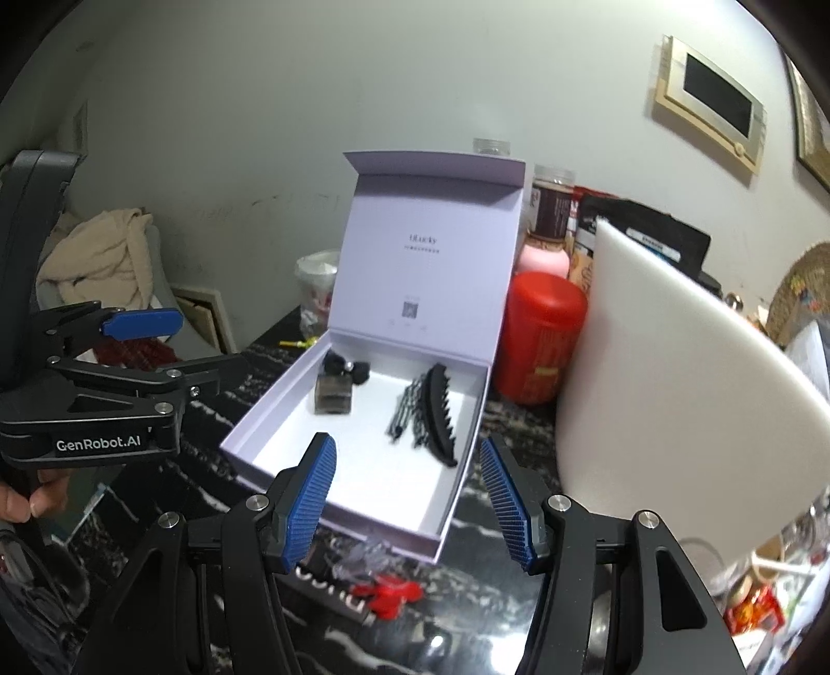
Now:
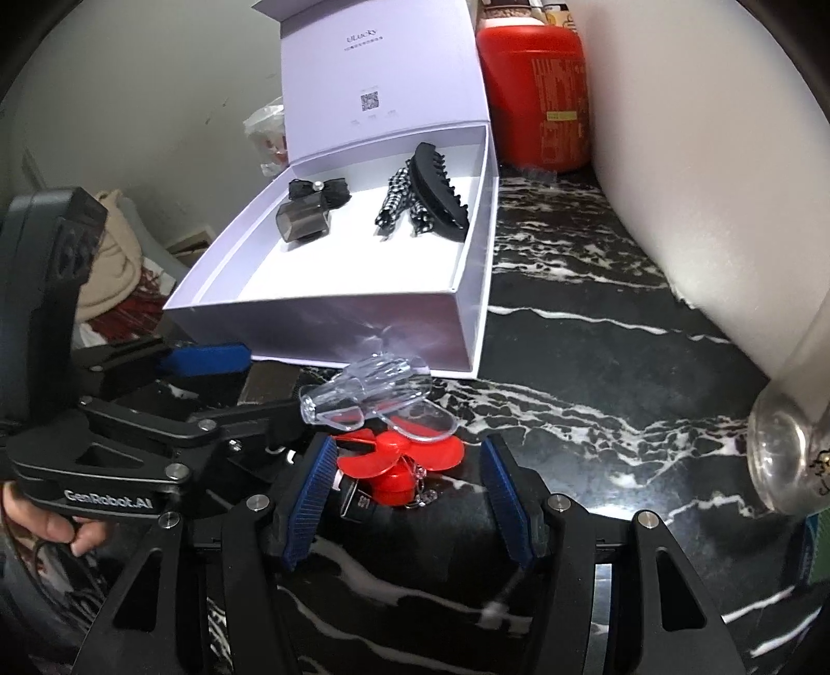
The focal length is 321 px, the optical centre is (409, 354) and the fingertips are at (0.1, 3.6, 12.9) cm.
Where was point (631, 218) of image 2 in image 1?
[563, 465]
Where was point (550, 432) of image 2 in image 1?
[468, 597]
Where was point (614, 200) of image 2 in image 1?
[559, 443]
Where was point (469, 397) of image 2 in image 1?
[429, 572]
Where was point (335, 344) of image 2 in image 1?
[345, 522]
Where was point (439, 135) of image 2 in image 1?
[452, 361]
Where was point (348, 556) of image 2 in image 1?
[351, 641]
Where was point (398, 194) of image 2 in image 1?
[410, 409]
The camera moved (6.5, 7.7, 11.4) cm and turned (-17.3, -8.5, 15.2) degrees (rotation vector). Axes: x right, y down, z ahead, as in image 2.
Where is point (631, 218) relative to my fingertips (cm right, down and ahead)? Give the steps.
Match in image 1: (563, 465)
Lens distortion: too large to triangulate
Depth ≈ 17.7 cm
Right of the camera ≈ 16.3 cm
Down from the camera ≈ -9.9 cm
From the fingertips = (right, down, depth) − fingertips = (16.3, -9.9, 17.7) − (0.1, 3.6, 12.9) = (16.2, -13.5, 4.8) cm
Between the fingers? no
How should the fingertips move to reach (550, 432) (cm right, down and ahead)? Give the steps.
Match in image 1: (468, 597)
Lens distortion: too large to triangulate
Depth ≈ 13.0 cm
Right of the camera ≈ 6.3 cm
Down from the camera ≈ 3.5 cm
From the fingertips = (right, down, depth) − fingertips = (6.3, 3.5, 13.0) − (0.1, 3.6, 12.9) = (6.2, -0.1, 0.1) cm
Between the fingers? no
